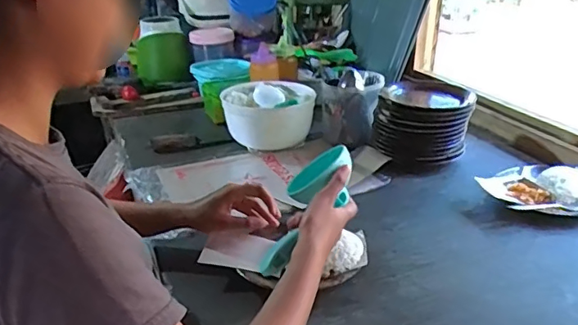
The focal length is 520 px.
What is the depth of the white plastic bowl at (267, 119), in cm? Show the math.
Opposite edges: (221, 103), (315, 103)
Actual size ≈ 21.7 cm
Apparent size = 315 - 221 = 94 px
Depth = focal length × actual size / apparent size = 520 × 21.7 / 94 = 120.0 cm
